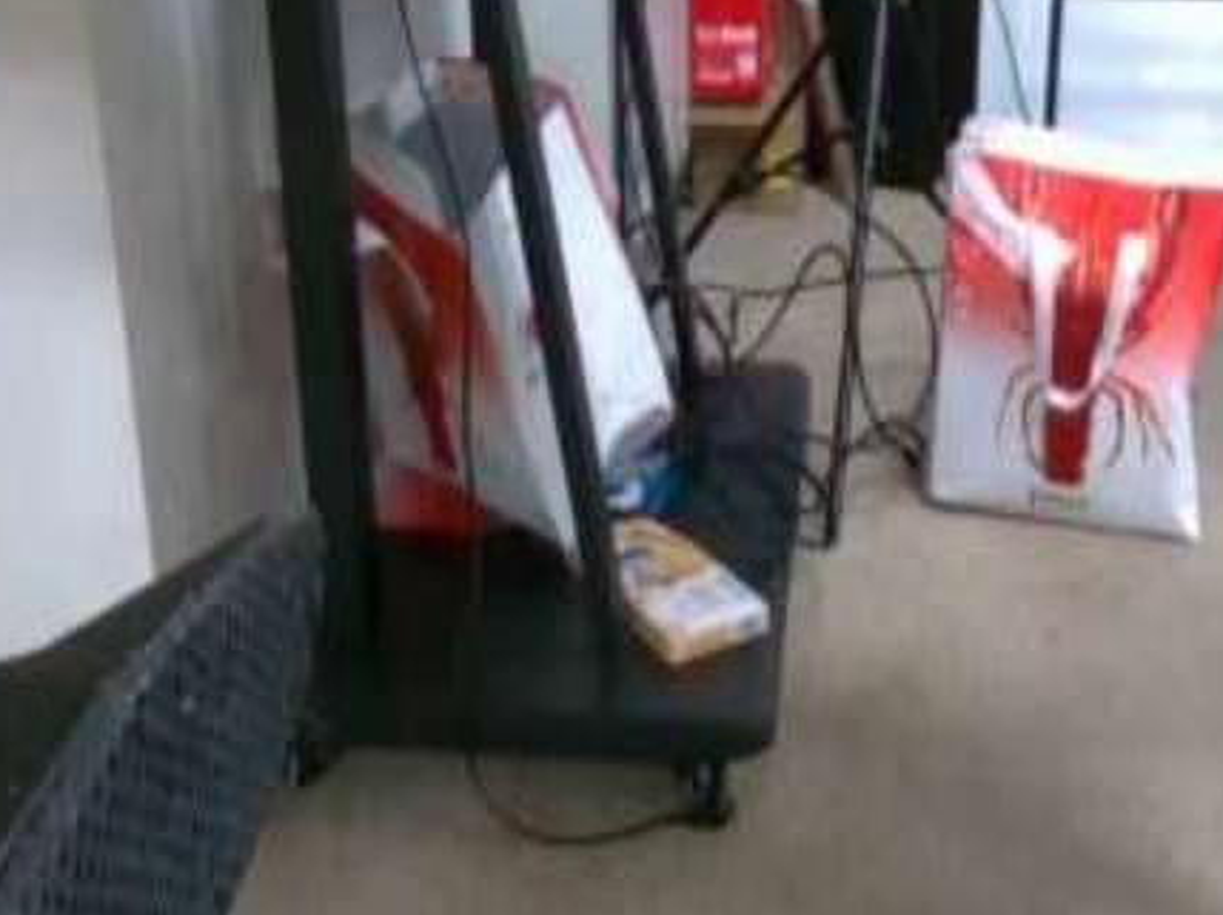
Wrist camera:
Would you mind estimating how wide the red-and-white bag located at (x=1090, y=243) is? 0.26 m.
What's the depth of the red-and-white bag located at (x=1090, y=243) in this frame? 1.38 m.
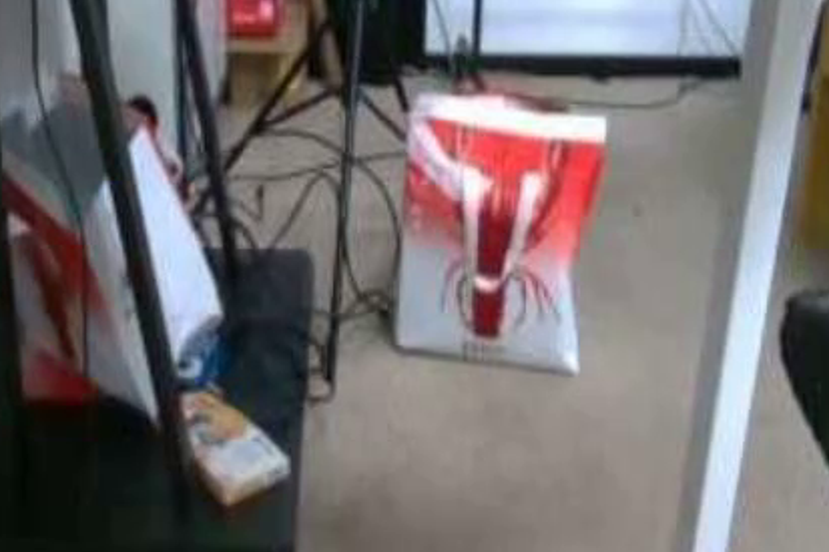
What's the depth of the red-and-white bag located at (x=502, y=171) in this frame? 1.44 m.
